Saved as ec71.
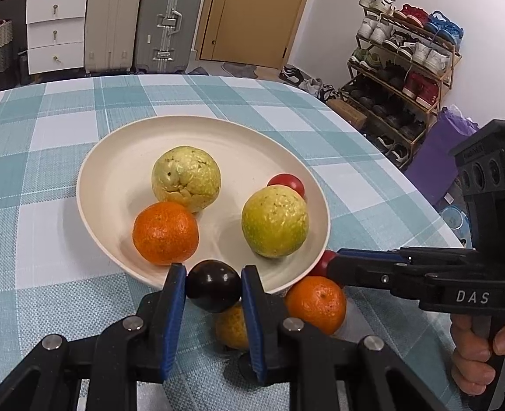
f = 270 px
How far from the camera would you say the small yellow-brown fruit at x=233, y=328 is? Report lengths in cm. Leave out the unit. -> 13.1
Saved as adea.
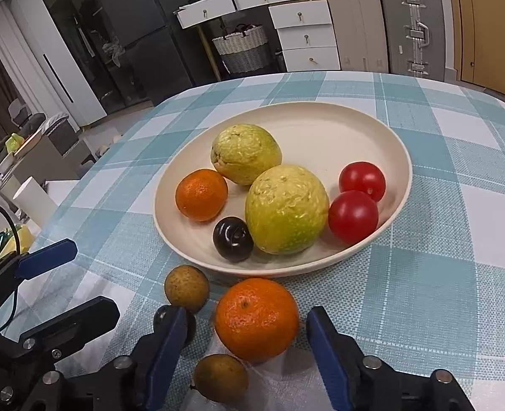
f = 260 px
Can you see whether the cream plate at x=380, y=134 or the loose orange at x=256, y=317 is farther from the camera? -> cream plate
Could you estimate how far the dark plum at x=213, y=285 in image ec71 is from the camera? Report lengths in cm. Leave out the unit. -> 11.2
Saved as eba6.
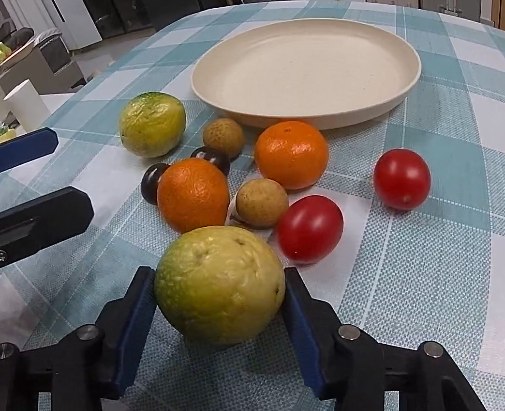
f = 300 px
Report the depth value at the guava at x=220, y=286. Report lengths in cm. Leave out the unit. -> 9.0
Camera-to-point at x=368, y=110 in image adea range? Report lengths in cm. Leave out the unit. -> 26.3
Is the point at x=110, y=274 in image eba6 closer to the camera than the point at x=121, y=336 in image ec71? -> no
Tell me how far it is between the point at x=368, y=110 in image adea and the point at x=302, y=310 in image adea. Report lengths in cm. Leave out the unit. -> 24.0
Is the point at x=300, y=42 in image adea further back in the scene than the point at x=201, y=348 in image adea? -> yes
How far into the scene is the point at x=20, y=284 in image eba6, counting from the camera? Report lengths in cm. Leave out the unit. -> 16.2
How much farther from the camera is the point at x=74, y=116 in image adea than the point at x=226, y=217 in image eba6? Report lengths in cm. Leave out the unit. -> 248.9
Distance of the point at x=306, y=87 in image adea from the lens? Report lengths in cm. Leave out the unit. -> 35.0
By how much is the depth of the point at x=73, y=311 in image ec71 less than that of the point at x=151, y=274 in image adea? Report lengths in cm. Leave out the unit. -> 5.3
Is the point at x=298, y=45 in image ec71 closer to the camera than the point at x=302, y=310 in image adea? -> no
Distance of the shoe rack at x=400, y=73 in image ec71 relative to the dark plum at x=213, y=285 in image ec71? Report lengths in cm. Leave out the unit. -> 178.9
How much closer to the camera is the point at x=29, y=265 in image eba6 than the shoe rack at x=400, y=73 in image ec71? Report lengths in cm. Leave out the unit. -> 118.2
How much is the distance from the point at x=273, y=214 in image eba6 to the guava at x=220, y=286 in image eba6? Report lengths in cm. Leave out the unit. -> 5.8
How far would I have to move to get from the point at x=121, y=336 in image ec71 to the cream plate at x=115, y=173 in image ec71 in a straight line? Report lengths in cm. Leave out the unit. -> 16.5
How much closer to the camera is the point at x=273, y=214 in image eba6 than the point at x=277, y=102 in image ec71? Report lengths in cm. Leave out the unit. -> 29.9
